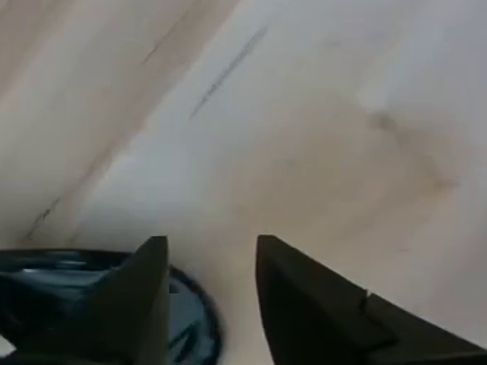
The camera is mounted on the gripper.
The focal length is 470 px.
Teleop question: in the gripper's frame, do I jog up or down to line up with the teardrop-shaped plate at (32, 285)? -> Down.
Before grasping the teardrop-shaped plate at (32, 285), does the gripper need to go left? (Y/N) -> Y.
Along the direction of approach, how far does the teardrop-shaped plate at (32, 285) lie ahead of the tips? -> About 3.6 cm.
